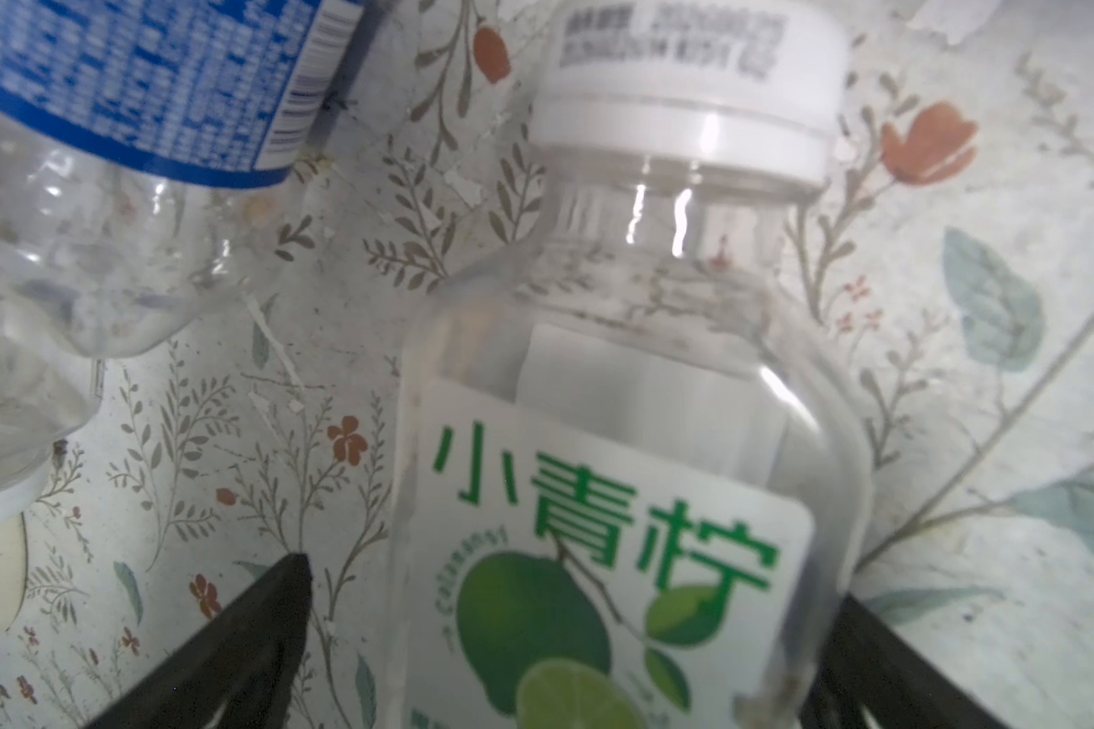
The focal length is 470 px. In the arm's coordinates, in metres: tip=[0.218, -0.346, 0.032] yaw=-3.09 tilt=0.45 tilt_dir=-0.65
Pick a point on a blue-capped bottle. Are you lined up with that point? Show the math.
Blue-capped bottle: pixel (119, 39)
Where the gripper would land: (566, 519)
Gap right in the image ≈ -0.049 m
Gap up in the image ≈ 0.091 m
Image right, in the arm's axes = (cos(yaw), sin(yaw)) = (cos(-3.09), sin(-3.09)) = (-0.999, -0.052)
Image up, in the arm's axes = (-sin(yaw), cos(yaw)) = (0.052, -0.999)
Move = gap right * image right + gap up * image up = -0.049 * (-0.999, -0.052) + 0.091 * (0.052, -0.999) = (0.054, -0.088) m
New position = tip + move = (0.218, -0.346) + (0.054, -0.088) = (0.272, -0.434) m
Length of the move = sqrt(0.054^2 + (-0.088)^2) = 0.103 m
Lined up (within 0.02 m)? 0.103 >= 0.02, so no
